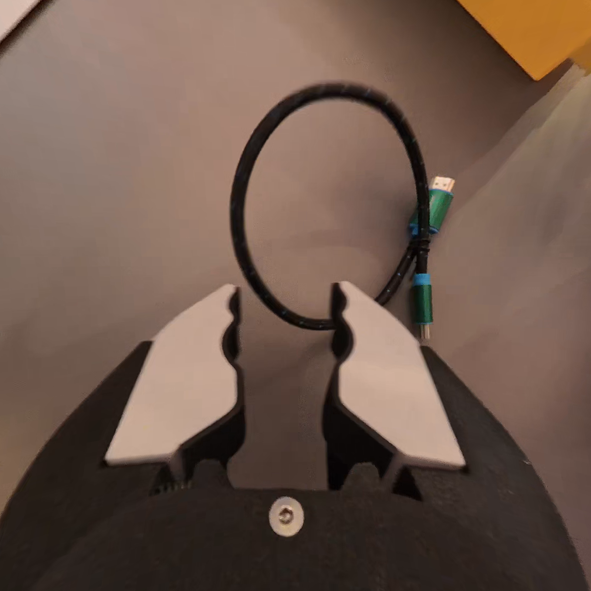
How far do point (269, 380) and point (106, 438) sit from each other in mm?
132

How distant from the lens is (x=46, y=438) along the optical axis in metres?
0.169

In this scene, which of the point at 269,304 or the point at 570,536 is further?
the point at 570,536

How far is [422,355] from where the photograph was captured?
0.291 ft

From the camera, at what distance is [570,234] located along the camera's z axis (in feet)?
0.750

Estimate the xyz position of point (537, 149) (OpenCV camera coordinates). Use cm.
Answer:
(18.1, -10.8, 23.2)

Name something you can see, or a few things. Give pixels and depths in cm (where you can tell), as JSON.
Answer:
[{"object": "short braided HDMI cable", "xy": [242, 198]}, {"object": "grey table", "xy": [127, 144], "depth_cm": 19.3}]

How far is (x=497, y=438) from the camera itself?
6.6 centimetres

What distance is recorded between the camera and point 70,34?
0.639ft

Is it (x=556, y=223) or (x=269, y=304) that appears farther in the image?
(x=556, y=223)

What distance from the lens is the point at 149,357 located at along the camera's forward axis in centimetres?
8.4

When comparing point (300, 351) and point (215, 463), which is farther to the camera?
point (300, 351)

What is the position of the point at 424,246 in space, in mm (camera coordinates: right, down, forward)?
(83, -31, 197)

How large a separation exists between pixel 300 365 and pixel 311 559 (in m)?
0.151

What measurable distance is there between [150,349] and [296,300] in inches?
4.69

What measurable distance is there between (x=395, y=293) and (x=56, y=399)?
0.732 ft

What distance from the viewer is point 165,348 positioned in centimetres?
8.8

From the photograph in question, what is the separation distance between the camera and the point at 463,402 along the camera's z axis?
2.92 inches
